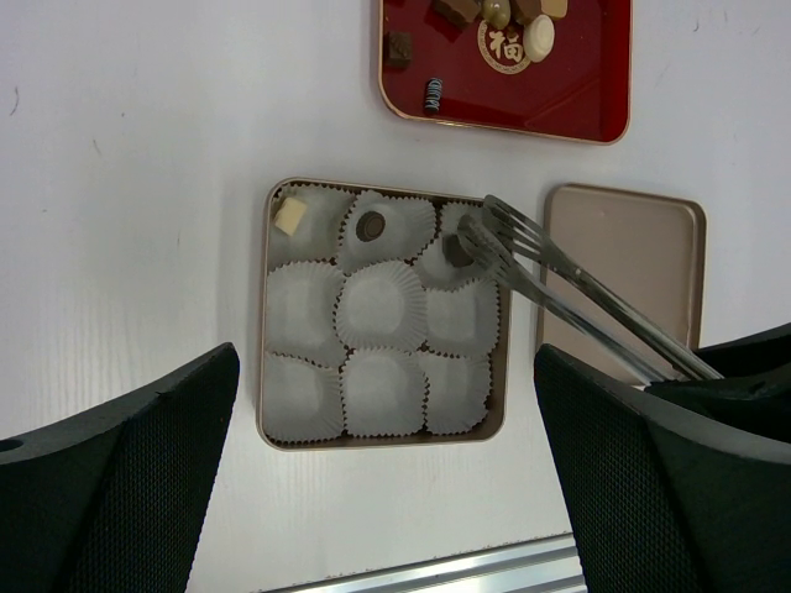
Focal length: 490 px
<question>I'm trying to figure out which is farther from the gripper's fingertips, the paper cup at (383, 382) or the red tray at (572, 95). Which is it?</question>
<answer>The red tray.</answer>
<question>Camera directions only: what left/right, up/down and forward/back move takes the red tray at (572, 95) to the dark brown chocolate at (399, 42)?</question>
<answer>0.159 meters to the left, 0.016 meters up, 0.061 meters back.</answer>
